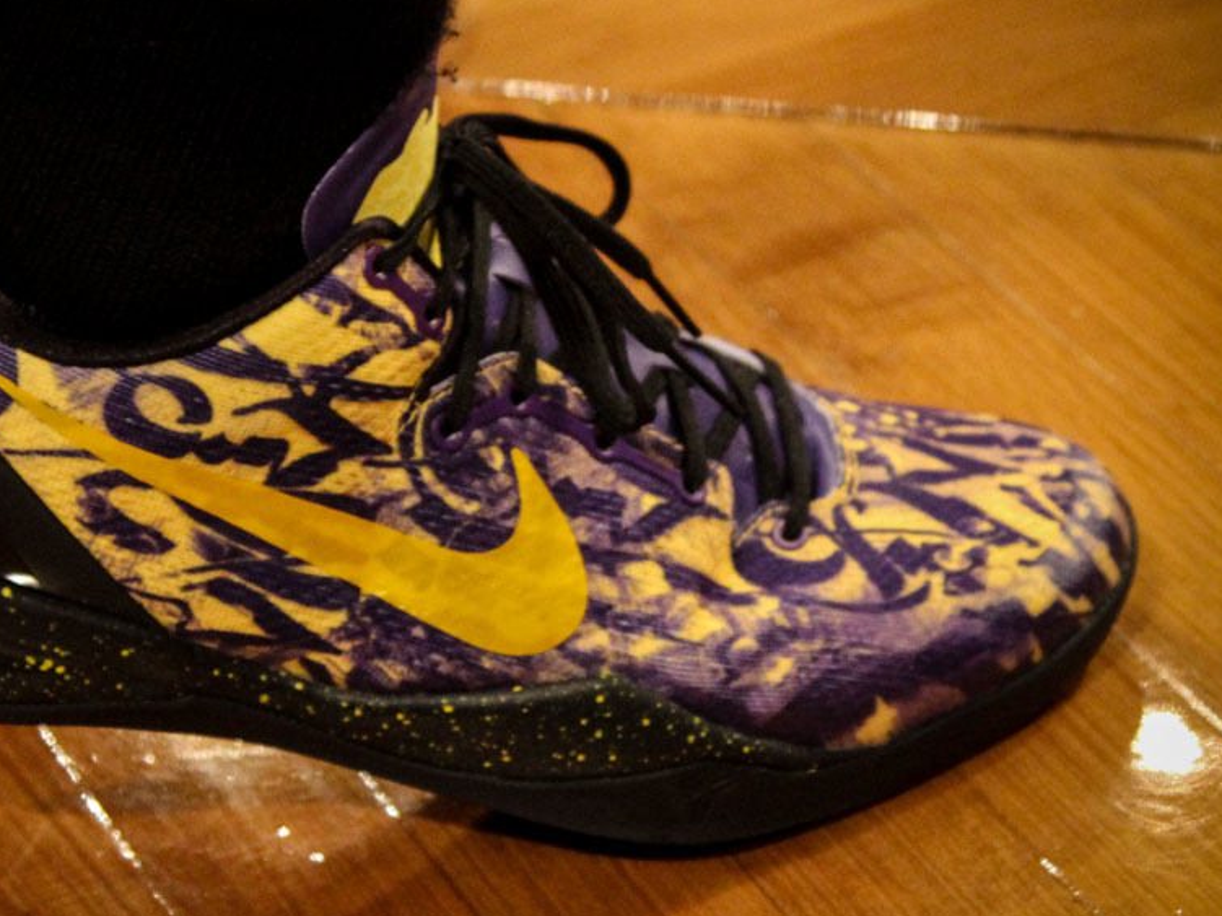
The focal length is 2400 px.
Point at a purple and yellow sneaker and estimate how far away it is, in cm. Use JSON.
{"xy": [384, 510], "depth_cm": 49.2}
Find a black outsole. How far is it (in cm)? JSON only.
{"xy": [166, 682], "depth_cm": 51.1}
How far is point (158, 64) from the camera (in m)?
0.449
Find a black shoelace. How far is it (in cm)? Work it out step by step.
Position in the image: (588, 309)
Edge pixels: (433, 184), (809, 498)
Size in pixels = √((809 - 433)² + (498 - 184)²) = 490 px
Physical size ≈ 10.5 cm
Depth = focal length · physical size / size in pixels = 2400 · 10.5 / 490 = 51.4 cm
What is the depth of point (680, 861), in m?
0.534
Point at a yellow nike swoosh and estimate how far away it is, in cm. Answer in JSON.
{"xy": [384, 557], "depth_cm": 49.7}
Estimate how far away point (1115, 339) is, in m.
0.646
